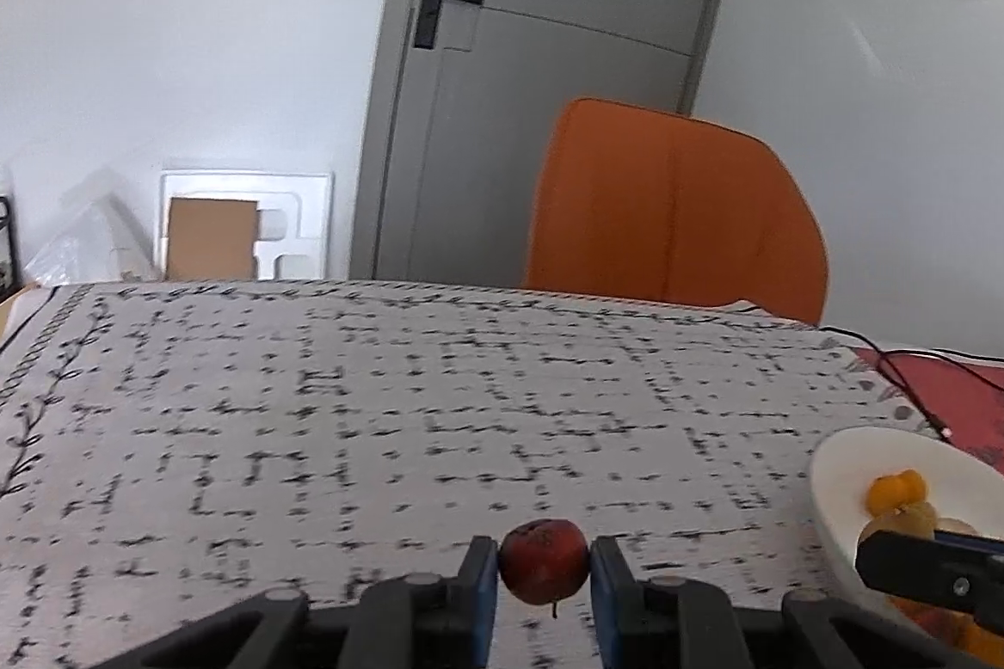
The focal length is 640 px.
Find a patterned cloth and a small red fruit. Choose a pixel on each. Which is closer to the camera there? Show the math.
Patterned cloth: at (155, 457), depth ≈ 26.2 cm
Small red fruit: at (542, 557), depth ≈ 13.6 cm
Depths: 13.6 < 26.2
Answer: small red fruit
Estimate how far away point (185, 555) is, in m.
0.218
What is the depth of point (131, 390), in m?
0.299
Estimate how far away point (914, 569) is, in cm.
14.7
